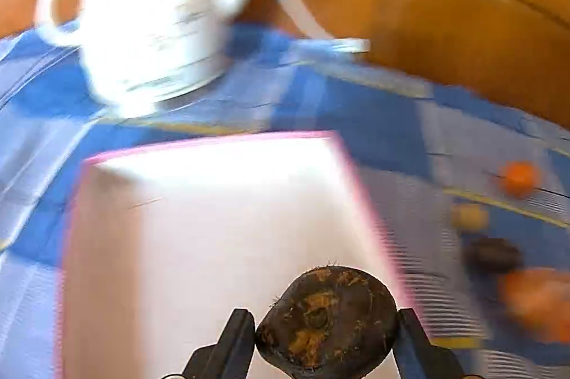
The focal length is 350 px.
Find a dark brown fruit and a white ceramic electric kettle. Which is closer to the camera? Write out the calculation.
Dark brown fruit: at (329, 330), depth ≈ 10.1 cm
White ceramic electric kettle: at (156, 11), depth ≈ 22.3 cm
Comparison: 10.1 < 22.3
Closer to the camera: dark brown fruit
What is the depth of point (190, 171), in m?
0.244
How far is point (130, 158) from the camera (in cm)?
22.0
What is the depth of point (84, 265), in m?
0.177
